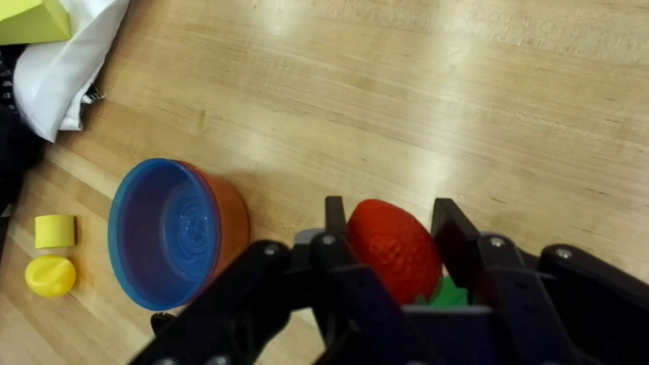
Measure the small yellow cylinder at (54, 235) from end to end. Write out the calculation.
True span ~ 3.8 cm
Edges: (54, 214), (55, 248)
Span in the image = sqrt((55 - 54)**2 + (248 - 214)**2) = 34 px
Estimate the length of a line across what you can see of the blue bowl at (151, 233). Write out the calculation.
True span ~ 11.8 cm
Edges: (164, 158), (164, 309)
Span in the image = 309 - 158 = 151 px
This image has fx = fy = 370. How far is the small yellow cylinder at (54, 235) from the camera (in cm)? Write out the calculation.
Distance = focal length * true span / span in the image = 370 * 3.8 / 34 = 41.4 cm
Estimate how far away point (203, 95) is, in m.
0.363
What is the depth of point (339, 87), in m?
0.293
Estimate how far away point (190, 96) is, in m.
0.370
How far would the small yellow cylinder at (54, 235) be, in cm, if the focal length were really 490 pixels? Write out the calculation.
Distance = focal length * true span / span in the image = 490 * 3.8 / 34 = 54.8 cm
